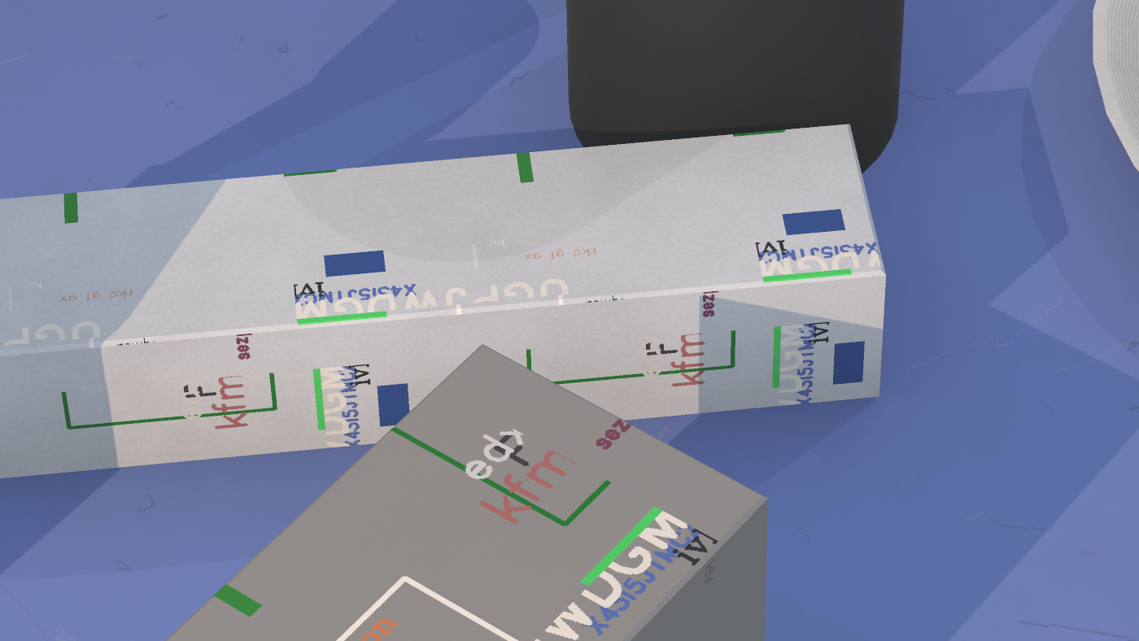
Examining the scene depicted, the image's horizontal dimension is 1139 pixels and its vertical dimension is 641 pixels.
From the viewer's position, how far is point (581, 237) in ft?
2.645

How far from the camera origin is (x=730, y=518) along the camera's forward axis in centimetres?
70.6

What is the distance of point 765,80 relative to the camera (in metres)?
0.836

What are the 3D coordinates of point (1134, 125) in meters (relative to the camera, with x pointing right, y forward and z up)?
(0.120, 0.855, 0.041)

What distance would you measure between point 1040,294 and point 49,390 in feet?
0.685

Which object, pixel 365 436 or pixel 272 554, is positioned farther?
pixel 365 436

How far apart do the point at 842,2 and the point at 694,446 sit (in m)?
0.097

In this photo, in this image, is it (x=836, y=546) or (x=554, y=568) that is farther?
(x=836, y=546)

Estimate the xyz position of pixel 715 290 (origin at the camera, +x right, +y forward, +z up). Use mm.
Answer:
(29, 796, 6)

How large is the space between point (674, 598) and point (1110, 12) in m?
0.241

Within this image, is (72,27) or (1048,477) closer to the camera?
(1048,477)

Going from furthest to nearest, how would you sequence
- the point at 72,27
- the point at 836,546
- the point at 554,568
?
1. the point at 72,27
2. the point at 836,546
3. the point at 554,568

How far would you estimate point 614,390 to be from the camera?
813 mm

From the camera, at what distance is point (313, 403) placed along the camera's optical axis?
0.806 meters

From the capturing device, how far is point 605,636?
0.687m

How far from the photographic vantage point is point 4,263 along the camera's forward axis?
804 mm

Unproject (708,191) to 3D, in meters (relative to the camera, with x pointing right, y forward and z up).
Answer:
(0.028, 0.815, 0.026)

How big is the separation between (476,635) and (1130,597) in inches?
6.25

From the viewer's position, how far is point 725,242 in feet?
2.640

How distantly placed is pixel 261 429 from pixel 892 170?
0.511ft

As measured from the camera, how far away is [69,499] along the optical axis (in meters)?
0.808

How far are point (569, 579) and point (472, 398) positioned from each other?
0.047 meters

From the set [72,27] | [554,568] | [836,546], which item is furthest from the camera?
[72,27]
